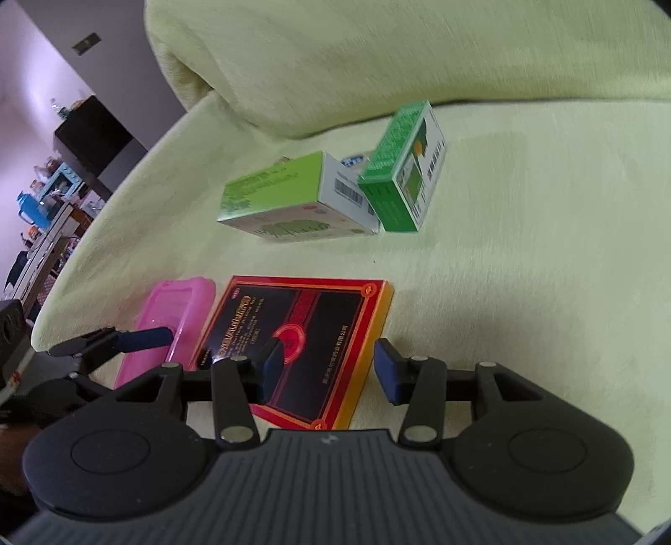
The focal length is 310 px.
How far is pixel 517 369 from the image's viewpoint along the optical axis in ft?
0.46

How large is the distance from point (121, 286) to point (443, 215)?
0.43 m

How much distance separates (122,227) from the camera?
396 millimetres

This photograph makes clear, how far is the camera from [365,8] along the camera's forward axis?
0.24m

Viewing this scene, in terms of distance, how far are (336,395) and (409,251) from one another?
11.7 centimetres

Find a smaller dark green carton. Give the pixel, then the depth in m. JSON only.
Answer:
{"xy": [403, 172], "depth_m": 0.209}

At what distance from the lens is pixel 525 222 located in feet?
0.61

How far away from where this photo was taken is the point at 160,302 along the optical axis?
1.280 feet

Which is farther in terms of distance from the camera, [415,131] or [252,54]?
[252,54]

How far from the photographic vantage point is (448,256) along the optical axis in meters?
0.20

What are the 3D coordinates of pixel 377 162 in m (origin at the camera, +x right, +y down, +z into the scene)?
(0.035, -0.079, 0.219)

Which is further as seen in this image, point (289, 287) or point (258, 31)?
point (258, 31)

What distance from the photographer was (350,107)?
382 mm

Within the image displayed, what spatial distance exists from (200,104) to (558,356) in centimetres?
62.8

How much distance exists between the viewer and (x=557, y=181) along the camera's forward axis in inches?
7.31

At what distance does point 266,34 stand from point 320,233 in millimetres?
290

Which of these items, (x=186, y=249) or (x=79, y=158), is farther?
(x=79, y=158)

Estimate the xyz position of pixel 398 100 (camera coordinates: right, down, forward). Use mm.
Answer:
(85, -213, 345)

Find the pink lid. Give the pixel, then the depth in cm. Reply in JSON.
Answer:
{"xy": [176, 319], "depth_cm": 33.6}
